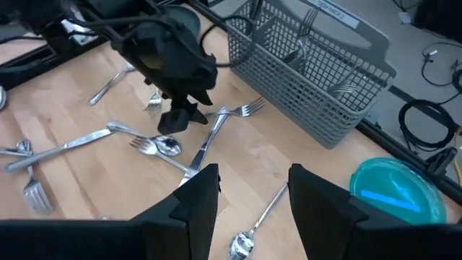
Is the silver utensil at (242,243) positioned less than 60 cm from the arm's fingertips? Yes
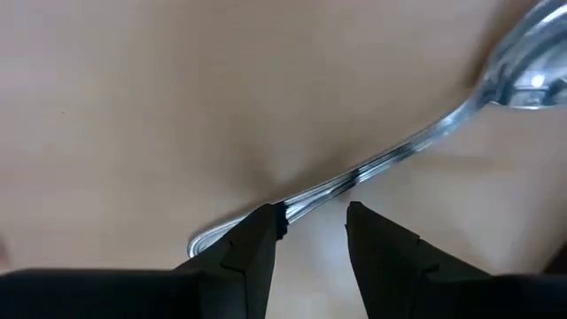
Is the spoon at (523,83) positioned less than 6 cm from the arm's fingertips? No
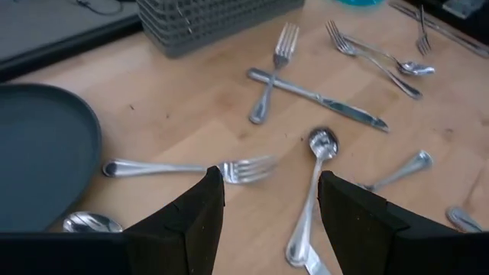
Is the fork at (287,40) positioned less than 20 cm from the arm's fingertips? No
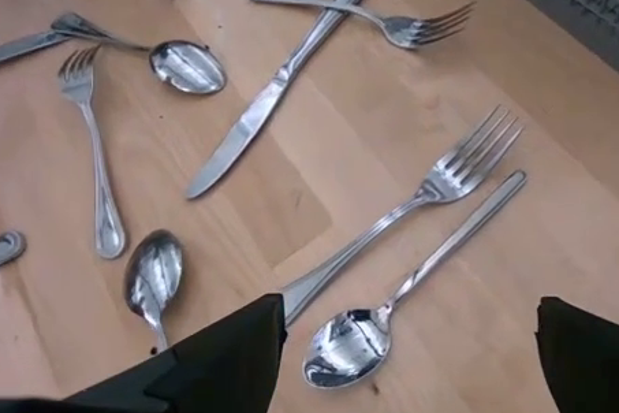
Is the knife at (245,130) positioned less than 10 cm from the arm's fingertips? No
